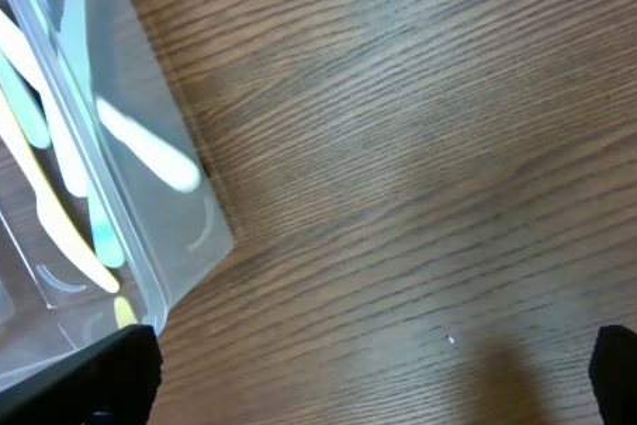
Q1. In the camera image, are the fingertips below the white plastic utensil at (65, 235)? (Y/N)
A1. Y

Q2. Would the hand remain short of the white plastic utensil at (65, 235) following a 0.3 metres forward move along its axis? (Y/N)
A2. N

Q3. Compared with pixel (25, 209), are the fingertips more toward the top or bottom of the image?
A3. bottom

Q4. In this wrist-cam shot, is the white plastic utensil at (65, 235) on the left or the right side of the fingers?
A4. left

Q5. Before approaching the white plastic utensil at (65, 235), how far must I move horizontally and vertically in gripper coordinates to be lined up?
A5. left 0.204 metres / down 0.086 metres

